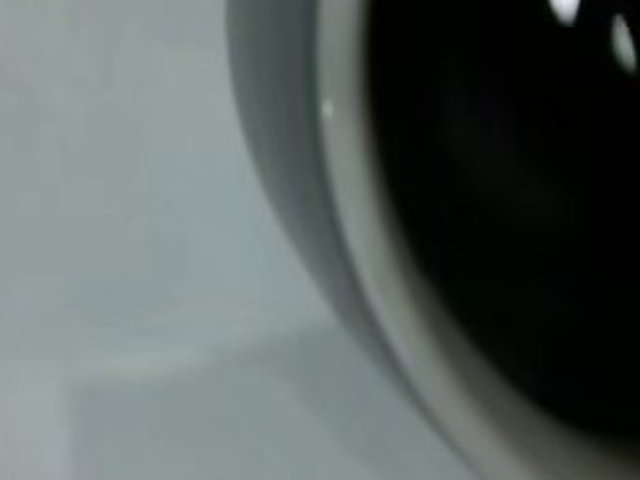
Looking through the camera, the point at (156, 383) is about 6.8 inches away.
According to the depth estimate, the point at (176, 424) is 6.9 inches from the camera.
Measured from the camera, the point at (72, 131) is 6.6 inches away.
